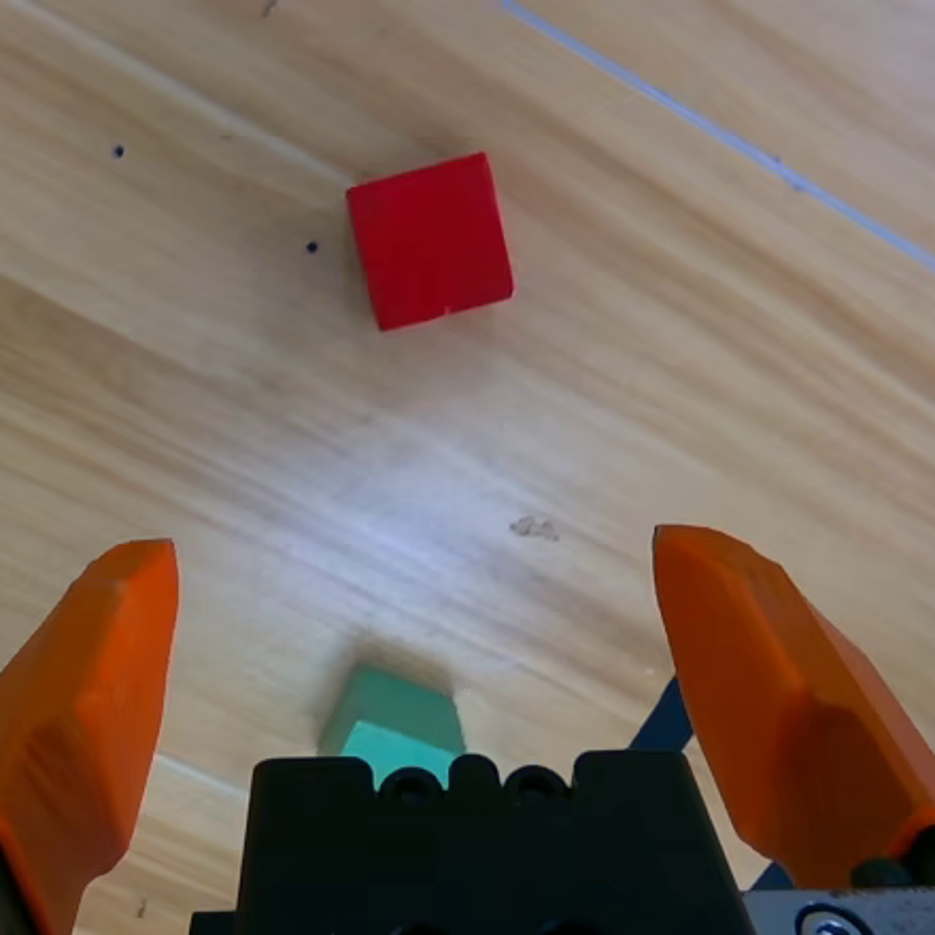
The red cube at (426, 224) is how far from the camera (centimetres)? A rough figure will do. 23
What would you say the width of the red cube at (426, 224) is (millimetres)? 39
